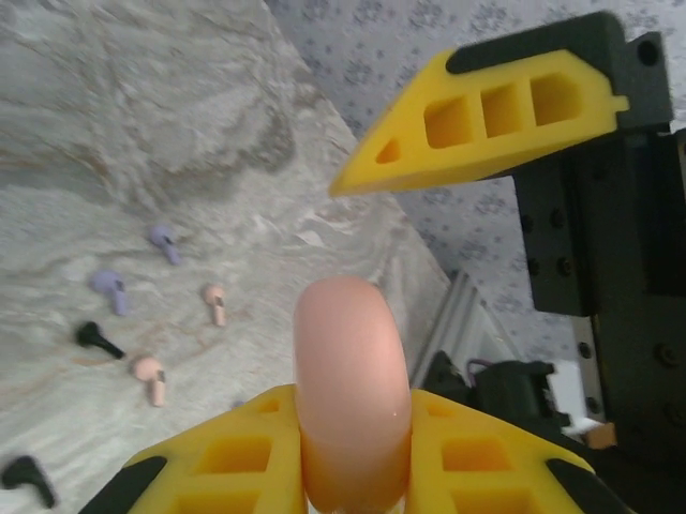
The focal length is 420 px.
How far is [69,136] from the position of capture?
0.308 metres

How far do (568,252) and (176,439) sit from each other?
0.124 meters

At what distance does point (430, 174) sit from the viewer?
0.099 metres

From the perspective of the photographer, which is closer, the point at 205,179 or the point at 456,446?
the point at 456,446

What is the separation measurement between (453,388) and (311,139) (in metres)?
0.359

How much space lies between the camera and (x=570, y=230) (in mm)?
134

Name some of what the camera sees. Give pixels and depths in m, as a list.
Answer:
- pink case (353, 365): 0.069 m
- earbuds (155, 379): 0.279 m

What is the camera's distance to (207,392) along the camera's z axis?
309mm

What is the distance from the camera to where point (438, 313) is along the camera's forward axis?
614 mm

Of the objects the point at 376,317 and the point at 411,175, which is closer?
the point at 376,317

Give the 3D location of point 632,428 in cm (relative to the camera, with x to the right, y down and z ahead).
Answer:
(8.7, 5.2, 12.7)

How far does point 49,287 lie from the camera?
260 mm

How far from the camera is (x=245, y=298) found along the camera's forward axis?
0.369 m

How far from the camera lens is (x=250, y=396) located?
1.093ft

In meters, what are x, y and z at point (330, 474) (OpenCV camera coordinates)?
(-0.003, 0.035, 0.068)

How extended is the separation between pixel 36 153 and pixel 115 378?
0.164 metres

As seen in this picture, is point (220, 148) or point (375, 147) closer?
point (375, 147)

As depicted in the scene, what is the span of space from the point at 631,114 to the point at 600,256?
0.052 meters
